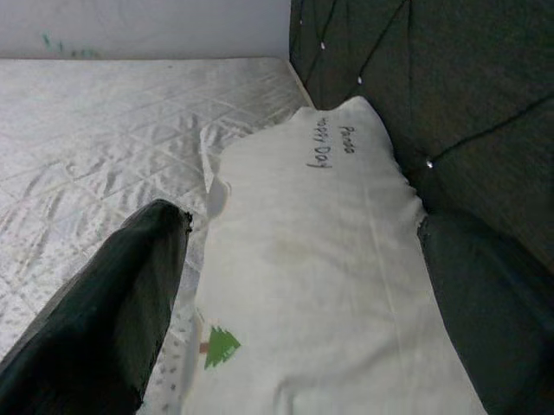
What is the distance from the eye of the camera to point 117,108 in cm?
95.1

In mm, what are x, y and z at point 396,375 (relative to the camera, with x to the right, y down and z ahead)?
(92, 133, 275)

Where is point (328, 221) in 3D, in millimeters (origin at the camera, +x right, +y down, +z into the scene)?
(55, 18, 389)

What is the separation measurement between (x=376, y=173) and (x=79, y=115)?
0.816 m

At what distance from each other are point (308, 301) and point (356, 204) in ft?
0.438

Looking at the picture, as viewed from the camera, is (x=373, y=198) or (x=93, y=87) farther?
(x=93, y=87)

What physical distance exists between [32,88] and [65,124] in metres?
0.271

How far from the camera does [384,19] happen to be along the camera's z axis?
551 millimetres

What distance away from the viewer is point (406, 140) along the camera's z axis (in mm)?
521

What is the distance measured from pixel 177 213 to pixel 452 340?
0.252ft

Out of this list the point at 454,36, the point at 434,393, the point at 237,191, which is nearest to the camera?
the point at 434,393

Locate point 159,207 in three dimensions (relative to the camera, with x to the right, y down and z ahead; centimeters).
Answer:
(-3.0, 0.1, 9.0)

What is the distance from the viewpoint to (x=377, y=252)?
357 mm

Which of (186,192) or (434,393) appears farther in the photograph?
(186,192)

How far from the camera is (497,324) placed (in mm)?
70

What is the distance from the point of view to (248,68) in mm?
1180

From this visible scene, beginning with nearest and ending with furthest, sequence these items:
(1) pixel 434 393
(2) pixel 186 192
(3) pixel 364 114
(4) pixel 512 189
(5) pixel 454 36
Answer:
(1) pixel 434 393, (4) pixel 512 189, (5) pixel 454 36, (3) pixel 364 114, (2) pixel 186 192

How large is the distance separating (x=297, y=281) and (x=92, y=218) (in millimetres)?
458

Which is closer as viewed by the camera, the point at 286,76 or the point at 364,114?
the point at 364,114

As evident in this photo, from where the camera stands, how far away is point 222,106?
97.3 centimetres

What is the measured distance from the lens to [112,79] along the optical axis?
3.586ft

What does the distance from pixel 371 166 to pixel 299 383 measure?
28.6 cm

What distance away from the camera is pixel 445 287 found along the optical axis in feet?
0.291
